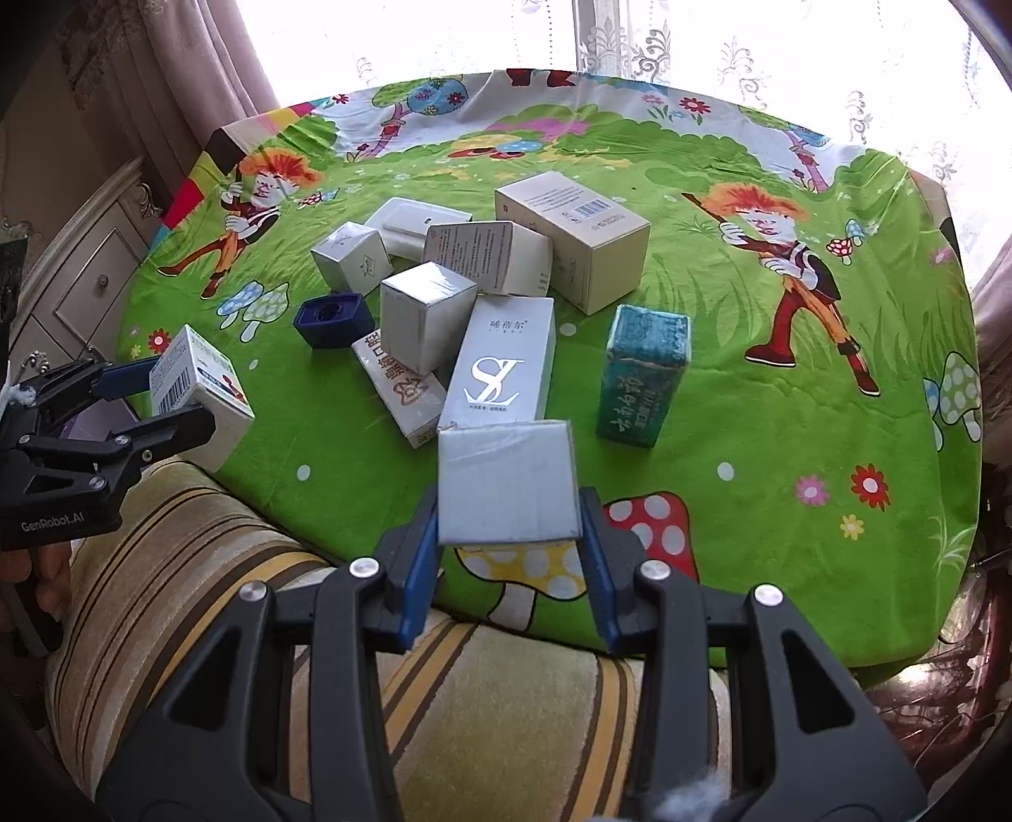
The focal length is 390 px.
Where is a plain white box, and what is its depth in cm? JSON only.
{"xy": [507, 480], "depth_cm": 10.4}
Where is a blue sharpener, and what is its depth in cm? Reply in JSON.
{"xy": [332, 320], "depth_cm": 22.6}
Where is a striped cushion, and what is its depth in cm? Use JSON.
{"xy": [500, 726], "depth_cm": 8.9}
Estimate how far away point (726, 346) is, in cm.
21.2
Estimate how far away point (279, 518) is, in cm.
18.3
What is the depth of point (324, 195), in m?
0.394
